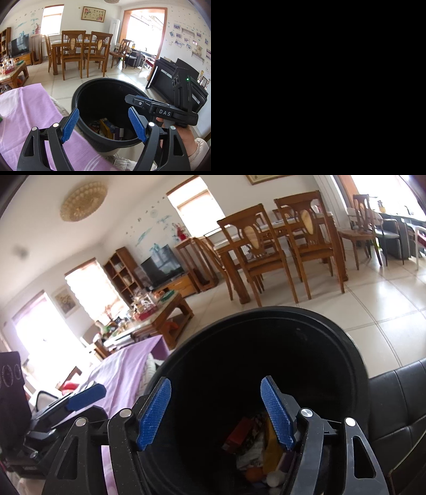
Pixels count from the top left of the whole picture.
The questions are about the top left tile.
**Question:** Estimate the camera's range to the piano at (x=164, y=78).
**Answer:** 165.2 cm from the camera.

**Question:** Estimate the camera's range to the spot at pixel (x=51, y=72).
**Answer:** 186.6 cm from the camera.

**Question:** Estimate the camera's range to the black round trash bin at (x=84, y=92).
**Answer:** 28.7 cm from the camera.

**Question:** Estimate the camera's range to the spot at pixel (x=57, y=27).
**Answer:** 218.3 cm from the camera.

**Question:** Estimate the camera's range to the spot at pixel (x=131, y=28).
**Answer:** 310.9 cm from the camera.

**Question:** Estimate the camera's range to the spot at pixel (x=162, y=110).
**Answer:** 11.8 cm from the camera.

